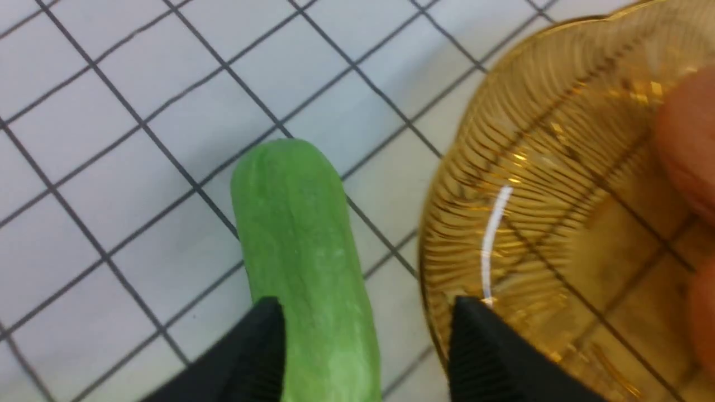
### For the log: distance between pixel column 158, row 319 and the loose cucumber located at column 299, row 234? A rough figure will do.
77 mm

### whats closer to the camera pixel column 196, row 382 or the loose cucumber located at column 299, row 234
pixel column 196, row 382

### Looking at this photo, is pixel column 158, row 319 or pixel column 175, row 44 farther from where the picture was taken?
pixel column 175, row 44

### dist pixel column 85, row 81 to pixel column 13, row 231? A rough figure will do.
74 mm

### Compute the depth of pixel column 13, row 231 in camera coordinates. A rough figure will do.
213 mm

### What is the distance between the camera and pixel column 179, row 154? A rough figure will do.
227 mm

